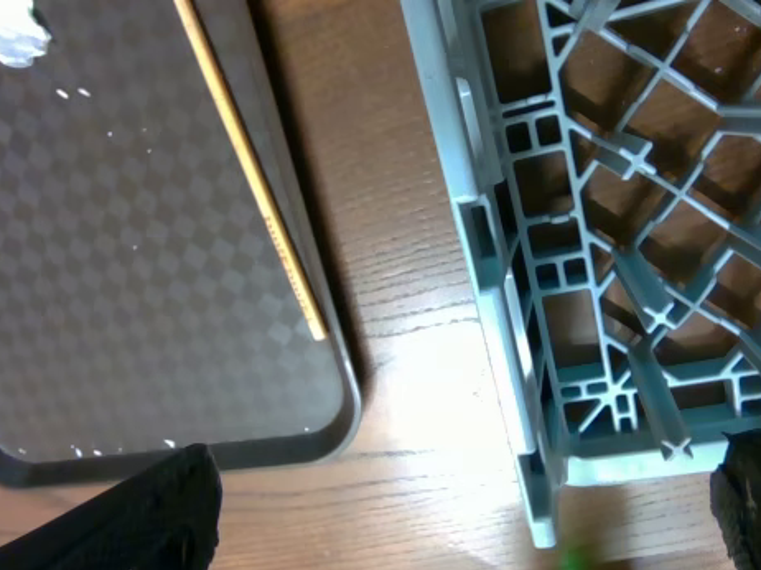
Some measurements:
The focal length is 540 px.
Q1. Along the direction of approach, how far does the black tray at (127, 346) lie ahead of the tips?
A1. approximately 20.9 centimeters

Q2. Tell me which way, left or right, the TCP should go for the wooden stick at (300, 279).
A2. left

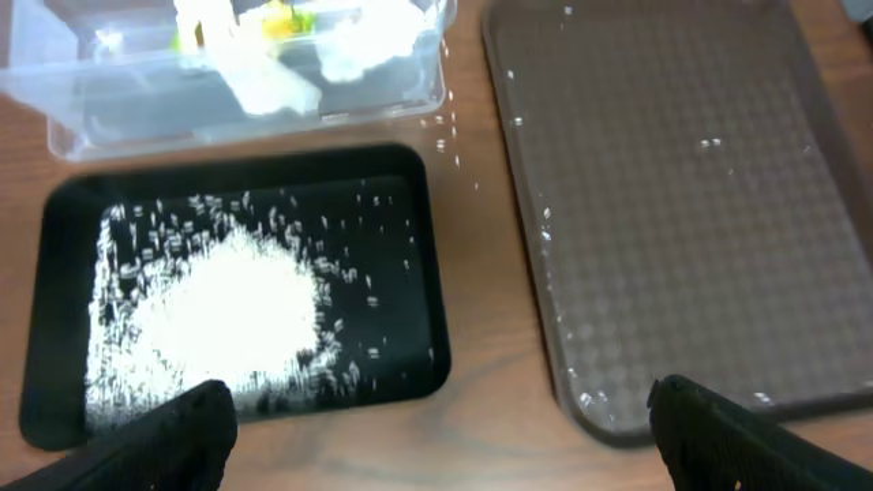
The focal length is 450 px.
Q3. Along the direction of approach, how far does the black tray at (325, 177) lie ahead of the tips?
A3. approximately 27.4 centimeters

Q4. Tell me which way, left or right, the TCP should go for the black tray at (325, 177).
A4. left

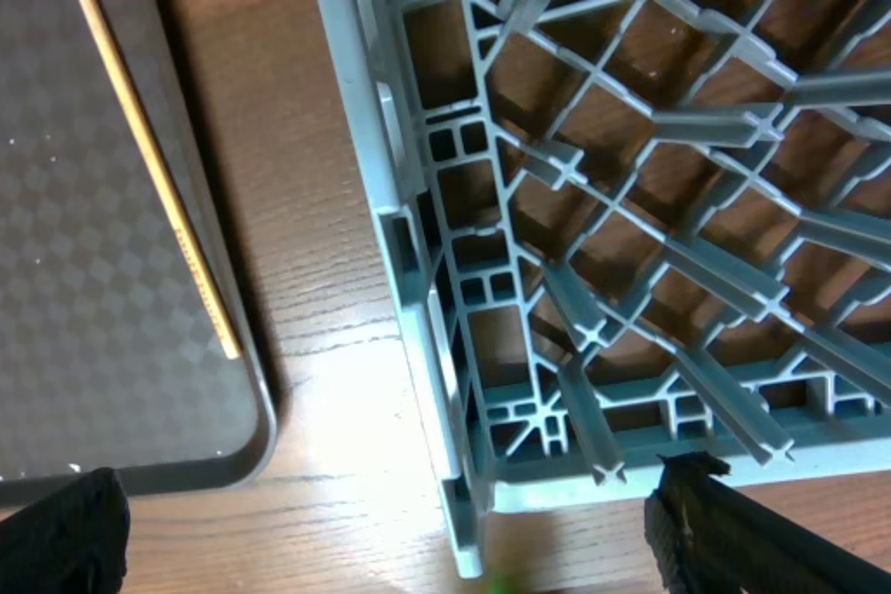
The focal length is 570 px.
Q5. Along the direction of approach, how far does the black tray at (26, 358) lie ahead of the tips?
A5. approximately 21.0 centimeters

Q6. Tell me which way, left or right, the TCP should go for the wooden stick at (99, 28).
A6. left

